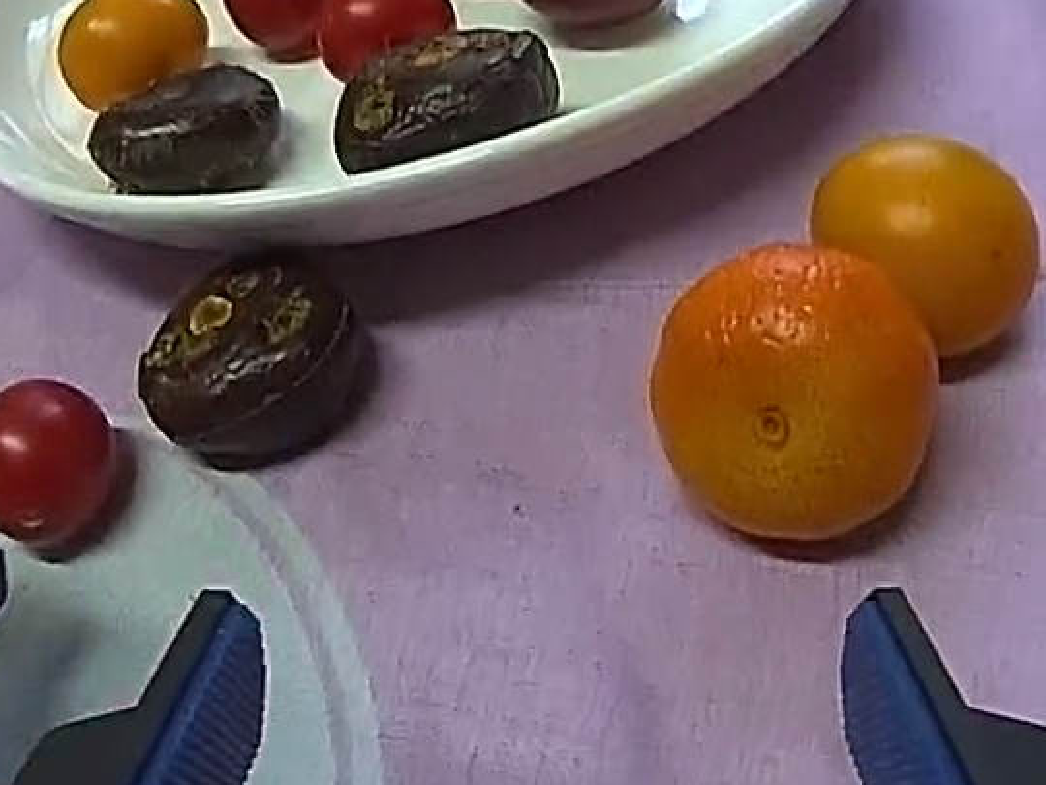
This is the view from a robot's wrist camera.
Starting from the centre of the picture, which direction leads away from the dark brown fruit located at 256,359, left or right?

Right

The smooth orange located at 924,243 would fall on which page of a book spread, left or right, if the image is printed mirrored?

Left

